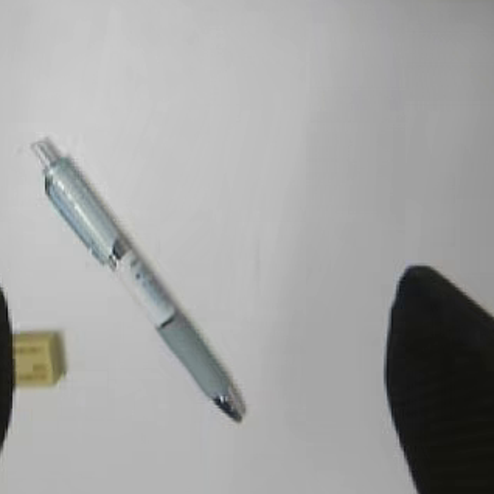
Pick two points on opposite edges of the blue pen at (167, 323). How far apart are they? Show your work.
True size ~ 14.7 cm
Endpoints: (34, 145), (240, 420)
Apparent size = sqrt((240 - 34)**2 + (420 - 145)**2) = 344 px
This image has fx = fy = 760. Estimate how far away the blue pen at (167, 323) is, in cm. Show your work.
Depth = focal length * true size / apparent size = 760 * 14.7 / 344 = 32.5 cm
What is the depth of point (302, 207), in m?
0.313
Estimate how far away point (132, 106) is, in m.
0.312
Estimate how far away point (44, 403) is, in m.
0.340
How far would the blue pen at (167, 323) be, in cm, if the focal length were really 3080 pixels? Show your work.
Depth = focal length * true size / apparent size = 3080 * 14.7 / 344 = 131.6 cm
